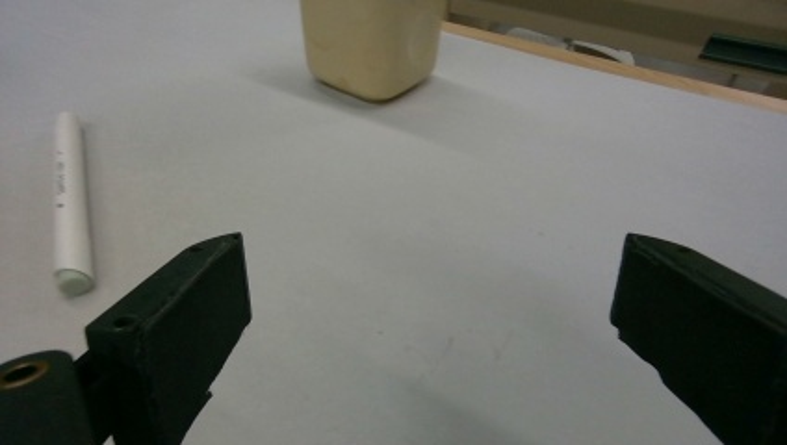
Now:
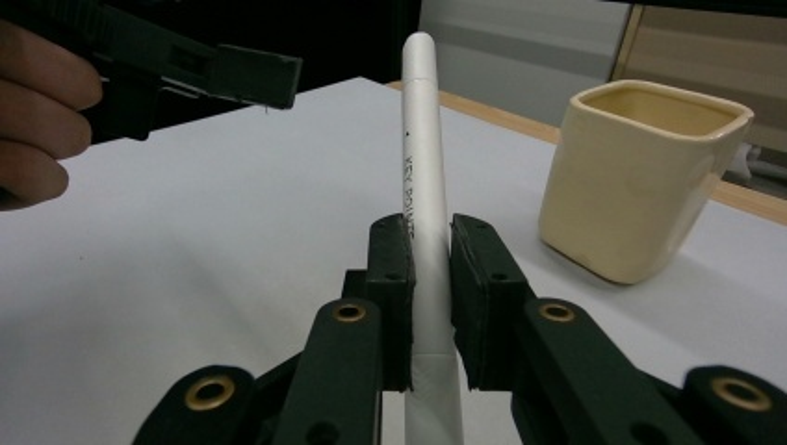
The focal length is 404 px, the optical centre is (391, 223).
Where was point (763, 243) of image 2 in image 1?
[508, 65]
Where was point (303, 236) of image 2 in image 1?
[46, 101]
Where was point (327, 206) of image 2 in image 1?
[82, 74]
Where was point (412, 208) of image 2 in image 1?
moved
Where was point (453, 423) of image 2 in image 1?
moved
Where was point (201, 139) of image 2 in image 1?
out of view
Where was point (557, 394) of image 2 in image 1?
on the gripper
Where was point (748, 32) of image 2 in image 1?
out of view
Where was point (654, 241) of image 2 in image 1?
[389, 46]
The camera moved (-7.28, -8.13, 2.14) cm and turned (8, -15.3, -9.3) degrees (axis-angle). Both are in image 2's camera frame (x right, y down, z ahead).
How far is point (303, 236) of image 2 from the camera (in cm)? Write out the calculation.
Match in image 1: (46, 101)
Lens distortion: small
Without the rotation = (46, 101) rotated by (-8, 15.3, 9.3) degrees = (223, 138)
Shift in y = 138 - 236 = -98 px
Pixels from centre = 138 - 223 = -85 px
Depth = (focal length × move down - pixels from centre × move ahead) / shift = (404 × (-8.13) - (-85) × 2.14) / (-98) = (-3284.52 - (-181.9)) / (-98) = -3102.62 / (-98) = 31.7 cm
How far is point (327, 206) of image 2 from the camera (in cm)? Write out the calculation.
Match in image 1: (82, 74)
Lens distortion: small
Without the rotation = (82, 74) rotated by (-8, 15.3, 9.3) degrees = (253, 119)
Shift in y = 119 - 206 = -87 px
Pixels from centre = 119 - 223 = -104 px
Depth = (focal length × move down - pixels from centre × move ahead) / shift = (404 × (-8.13) - (-104) × 2.14) / (-87) = (-3284.52 - (-222.56)) / (-87) = -3061.96 / (-87) = 35.2 cm
